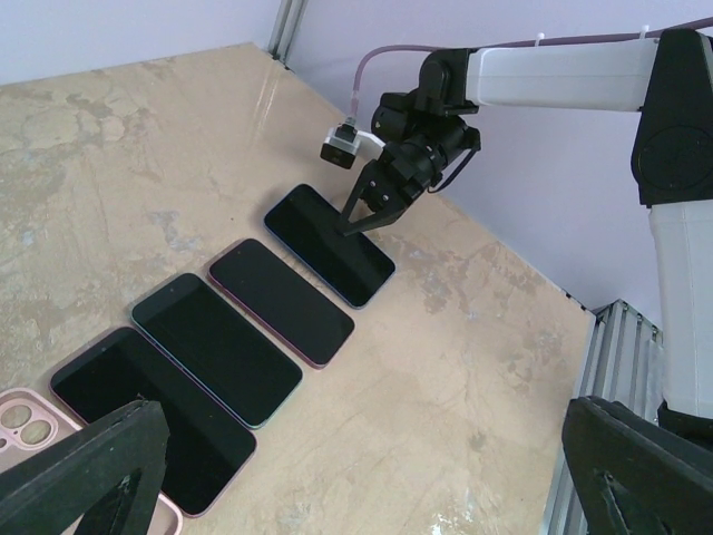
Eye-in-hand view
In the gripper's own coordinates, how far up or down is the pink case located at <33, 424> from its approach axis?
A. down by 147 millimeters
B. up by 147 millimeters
A
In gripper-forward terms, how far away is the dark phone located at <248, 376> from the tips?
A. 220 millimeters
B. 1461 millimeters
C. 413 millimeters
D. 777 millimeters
A
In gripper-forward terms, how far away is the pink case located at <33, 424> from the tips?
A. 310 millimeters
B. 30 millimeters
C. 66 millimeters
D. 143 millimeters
D
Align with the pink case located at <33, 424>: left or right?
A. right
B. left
B
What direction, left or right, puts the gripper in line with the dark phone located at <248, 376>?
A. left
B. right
A
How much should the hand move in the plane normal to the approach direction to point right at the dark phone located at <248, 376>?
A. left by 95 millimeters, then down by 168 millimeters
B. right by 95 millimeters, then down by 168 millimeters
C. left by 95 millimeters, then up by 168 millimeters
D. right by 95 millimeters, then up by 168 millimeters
A
